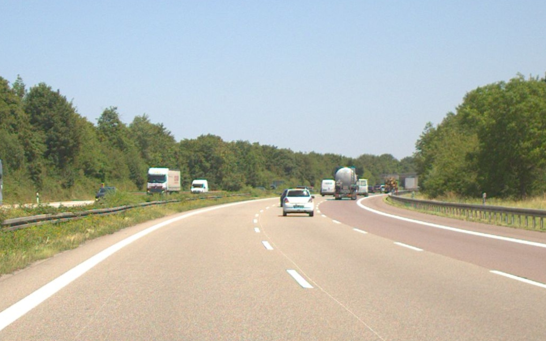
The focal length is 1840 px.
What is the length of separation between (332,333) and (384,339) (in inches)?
35.6

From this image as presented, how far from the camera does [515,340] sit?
18.4 metres

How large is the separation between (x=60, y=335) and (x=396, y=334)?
3494 millimetres

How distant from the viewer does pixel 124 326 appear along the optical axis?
19.7m

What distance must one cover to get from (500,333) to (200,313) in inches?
161

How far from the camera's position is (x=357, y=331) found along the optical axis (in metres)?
19.5

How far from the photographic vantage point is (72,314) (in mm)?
21487

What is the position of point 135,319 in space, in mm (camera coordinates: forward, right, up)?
(20656, -1548, -1671)

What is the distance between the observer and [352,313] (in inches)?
867

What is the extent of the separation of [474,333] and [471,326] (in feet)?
2.33

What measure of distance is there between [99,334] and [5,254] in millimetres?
18298

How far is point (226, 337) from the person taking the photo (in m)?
18.7

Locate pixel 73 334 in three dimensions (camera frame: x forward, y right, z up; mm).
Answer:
(18712, -2042, -1674)

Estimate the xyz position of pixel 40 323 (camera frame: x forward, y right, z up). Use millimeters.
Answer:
(20248, -2578, -1678)

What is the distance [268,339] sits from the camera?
18210 millimetres

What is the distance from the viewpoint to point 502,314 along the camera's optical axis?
879 inches

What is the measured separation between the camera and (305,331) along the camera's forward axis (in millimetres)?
19592
